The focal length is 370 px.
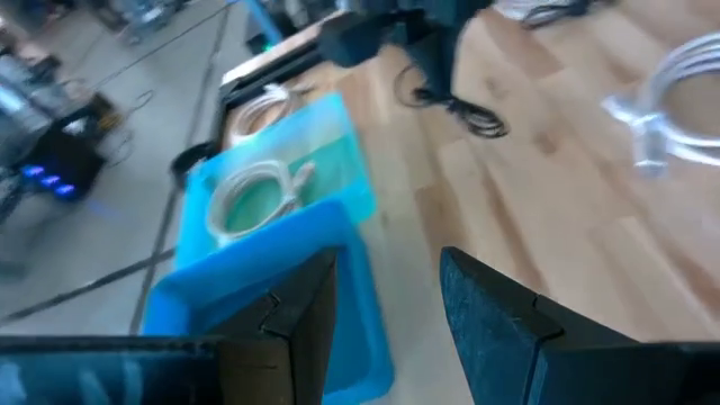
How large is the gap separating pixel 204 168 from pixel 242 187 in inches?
2.43

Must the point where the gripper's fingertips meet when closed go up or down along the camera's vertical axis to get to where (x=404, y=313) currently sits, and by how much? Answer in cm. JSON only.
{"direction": "down", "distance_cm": 8.5}

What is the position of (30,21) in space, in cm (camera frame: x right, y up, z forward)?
(-374.8, 207.9, 408.8)

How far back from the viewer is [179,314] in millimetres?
438

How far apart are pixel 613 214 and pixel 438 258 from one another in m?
0.161

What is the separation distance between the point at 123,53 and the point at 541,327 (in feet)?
19.801

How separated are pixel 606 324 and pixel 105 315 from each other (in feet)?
7.925

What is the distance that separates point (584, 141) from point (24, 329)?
3.107 meters

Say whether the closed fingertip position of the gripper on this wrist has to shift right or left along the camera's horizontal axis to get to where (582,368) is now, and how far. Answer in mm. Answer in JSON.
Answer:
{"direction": "right", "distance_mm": 20}

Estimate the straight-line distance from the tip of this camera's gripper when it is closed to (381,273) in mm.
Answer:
283

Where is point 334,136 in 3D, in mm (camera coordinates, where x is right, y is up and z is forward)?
(-42, 105, 553)

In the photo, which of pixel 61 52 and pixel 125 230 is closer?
pixel 125 230

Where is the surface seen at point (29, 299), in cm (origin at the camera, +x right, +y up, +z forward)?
(-223.8, -63.3, 242.5)

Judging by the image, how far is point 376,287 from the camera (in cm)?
38.1

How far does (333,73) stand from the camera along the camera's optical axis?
2.238 ft

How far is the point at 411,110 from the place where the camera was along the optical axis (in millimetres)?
520

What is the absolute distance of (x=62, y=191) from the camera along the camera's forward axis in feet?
9.756

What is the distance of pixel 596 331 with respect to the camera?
6.1cm

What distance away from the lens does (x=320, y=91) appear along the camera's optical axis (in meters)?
0.663

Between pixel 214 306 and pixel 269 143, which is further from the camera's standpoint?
pixel 269 143

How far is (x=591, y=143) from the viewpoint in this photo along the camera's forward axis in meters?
0.368

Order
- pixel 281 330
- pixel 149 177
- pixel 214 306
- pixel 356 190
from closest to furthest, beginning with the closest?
1. pixel 281 330
2. pixel 356 190
3. pixel 214 306
4. pixel 149 177

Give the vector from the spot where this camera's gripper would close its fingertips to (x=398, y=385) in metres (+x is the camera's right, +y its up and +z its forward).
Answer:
(0.022, -0.137, 0.206)

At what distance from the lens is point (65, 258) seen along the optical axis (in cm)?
255.2

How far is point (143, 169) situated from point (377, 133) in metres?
2.930

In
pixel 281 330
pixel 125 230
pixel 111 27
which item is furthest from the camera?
pixel 111 27
